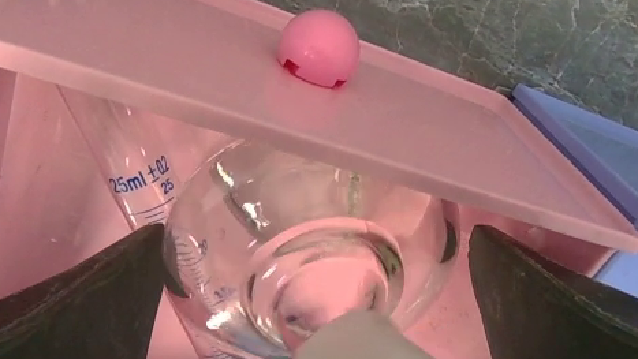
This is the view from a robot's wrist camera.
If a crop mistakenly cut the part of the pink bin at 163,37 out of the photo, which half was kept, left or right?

right

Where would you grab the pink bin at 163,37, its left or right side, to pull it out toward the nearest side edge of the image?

left

